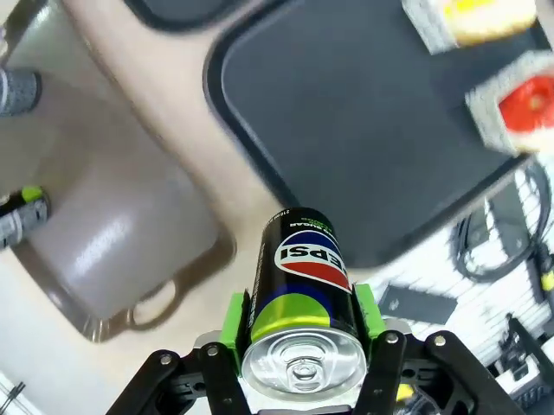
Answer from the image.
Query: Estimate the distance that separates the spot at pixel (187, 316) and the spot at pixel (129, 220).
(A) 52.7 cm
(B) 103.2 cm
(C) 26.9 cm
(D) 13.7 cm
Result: (D)
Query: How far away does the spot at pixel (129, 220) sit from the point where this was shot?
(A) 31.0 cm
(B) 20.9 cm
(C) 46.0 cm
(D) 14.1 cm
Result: (A)
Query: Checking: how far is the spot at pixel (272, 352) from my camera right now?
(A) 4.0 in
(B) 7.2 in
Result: (A)
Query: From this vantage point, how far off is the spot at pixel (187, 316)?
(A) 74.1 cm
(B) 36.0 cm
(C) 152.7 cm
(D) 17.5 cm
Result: (B)
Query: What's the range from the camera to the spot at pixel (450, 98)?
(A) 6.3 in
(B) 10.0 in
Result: (B)
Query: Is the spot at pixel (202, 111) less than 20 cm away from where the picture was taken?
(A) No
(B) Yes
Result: (A)
